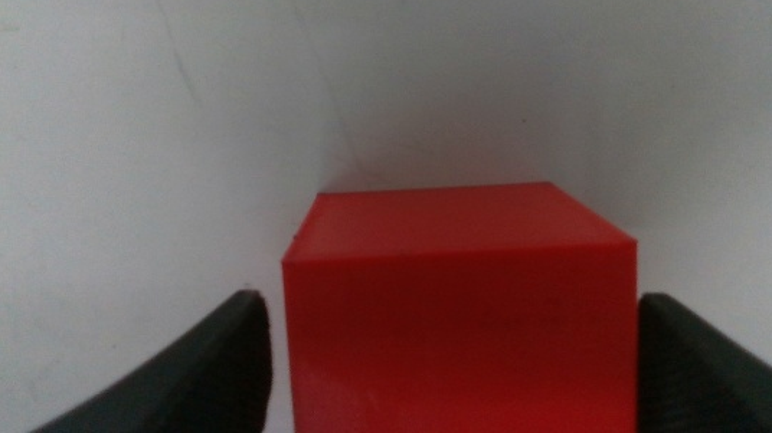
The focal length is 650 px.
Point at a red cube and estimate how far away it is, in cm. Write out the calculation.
Location: (461, 286)
Edge pixels: (285, 307), (635, 307)
Size in the image = 635 − 285 = 350 px
True size ≈ 5.3 cm
Depth = focal length × true size / size in the image = 650 × 5.3 / 350 = 9.8 cm
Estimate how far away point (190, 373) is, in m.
0.087
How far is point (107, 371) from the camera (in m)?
0.144
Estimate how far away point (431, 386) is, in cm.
9.8
